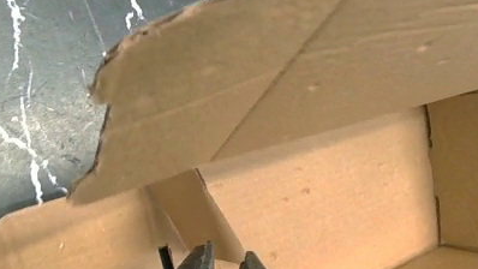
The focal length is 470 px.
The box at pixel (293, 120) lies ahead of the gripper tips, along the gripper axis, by 2 cm.
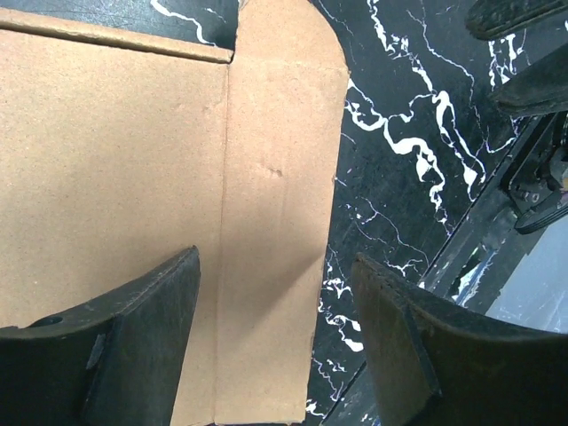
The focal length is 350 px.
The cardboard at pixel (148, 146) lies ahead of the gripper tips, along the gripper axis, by 2 cm.
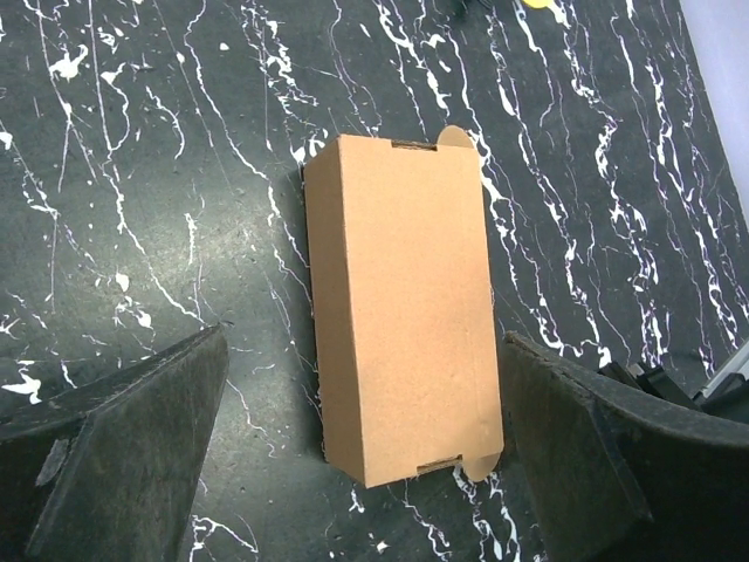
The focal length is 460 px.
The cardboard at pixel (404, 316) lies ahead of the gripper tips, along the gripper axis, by 6 cm.
